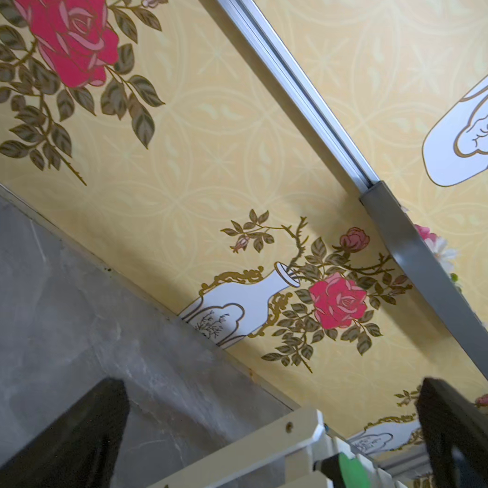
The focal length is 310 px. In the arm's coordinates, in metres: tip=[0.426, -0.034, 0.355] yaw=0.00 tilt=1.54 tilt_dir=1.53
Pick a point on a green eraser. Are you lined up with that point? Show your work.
Green eraser: pixel (353, 481)
Going straight down, the gripper lands: left of the image
Gap right in the image ≈ 0.125 m
Gap up in the image ≈ 0.028 m
Image right, in the arm's axes = (cos(yaw), sin(yaw)) = (cos(0.00), sin(0.00)) = (1.000, 0.000)
Image up, in the arm's axes = (-sin(yaw), cos(yaw)) = (0.000, 1.000)
Move = gap right · image right + gap up · image up = 0.125 · (1.000, 0.000) + 0.028 · (0.000, 1.000) = (0.125, 0.028) m
New position = tip + move = (0.426, -0.034) + (0.125, 0.028) = (0.551, -0.006) m
Distance to move = √(0.125² + 0.028²) = 0.128 m
Lined up (within 0.02 m)? 0.128 ≥ 0.02, so no
